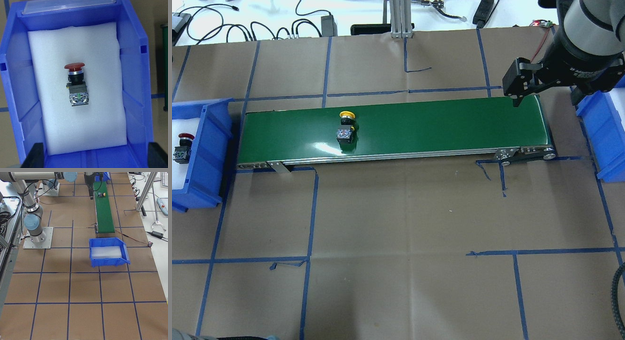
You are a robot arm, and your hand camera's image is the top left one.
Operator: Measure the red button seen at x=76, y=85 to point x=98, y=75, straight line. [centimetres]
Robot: Looks like 5.5 cm.
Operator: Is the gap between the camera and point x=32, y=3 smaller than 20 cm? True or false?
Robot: False.
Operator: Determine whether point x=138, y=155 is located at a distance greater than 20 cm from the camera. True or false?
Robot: True.
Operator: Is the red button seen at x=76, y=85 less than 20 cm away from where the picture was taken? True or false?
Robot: False.
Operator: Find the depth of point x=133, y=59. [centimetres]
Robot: Point x=133, y=59 sits about 25.7 cm away.
